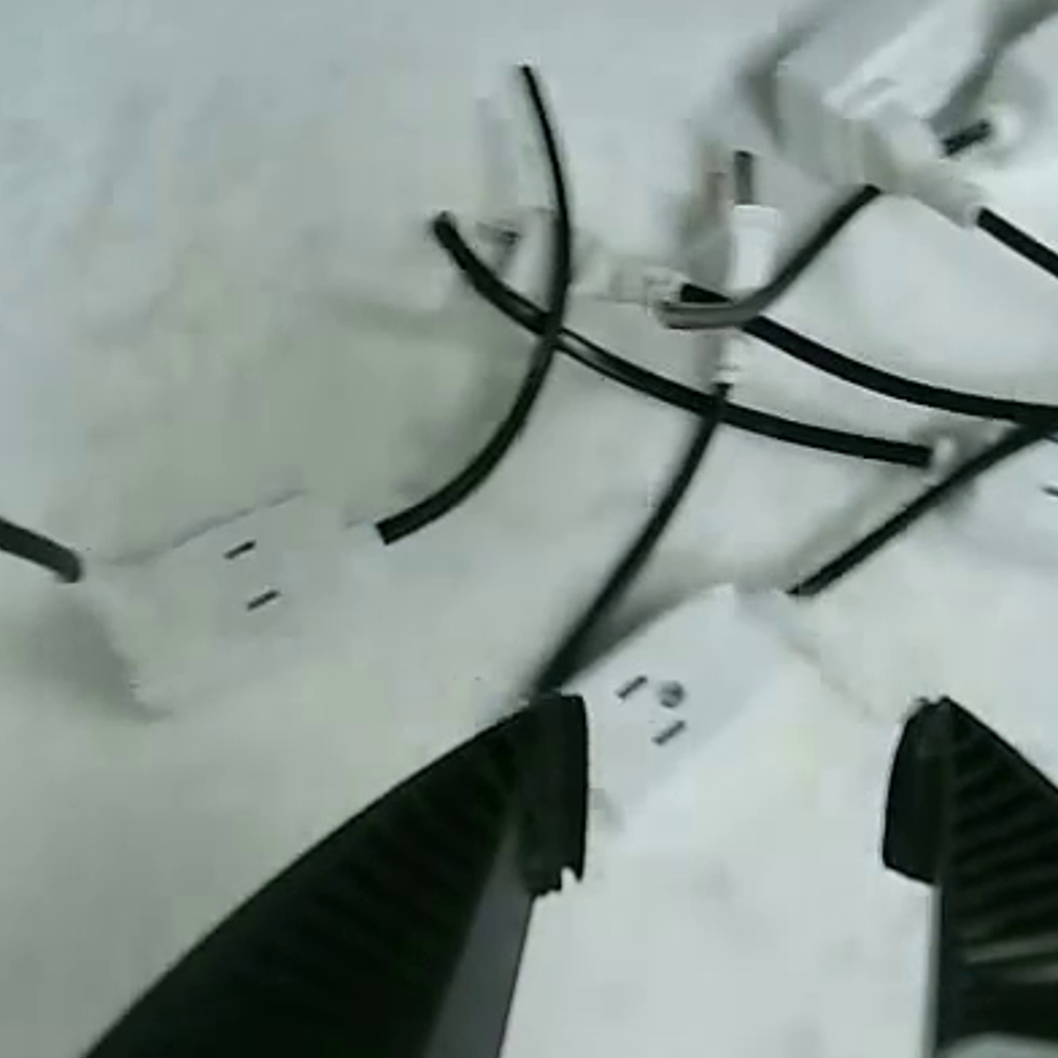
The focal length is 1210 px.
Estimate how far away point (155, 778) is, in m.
0.25
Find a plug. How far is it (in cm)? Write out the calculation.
Location: (206, 611)
Endpoints: (114, 645), (376, 539)
Size in pixels = √((376 − 114)² + (645 − 539)²) = 283 px
Physical size ≈ 5.9 cm
Depth = focal length × physical size ÷ size in pixels = 1210 × 5.9 ÷ 283 = 25.2 cm
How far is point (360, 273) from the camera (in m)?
0.28
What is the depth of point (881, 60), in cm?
26.4
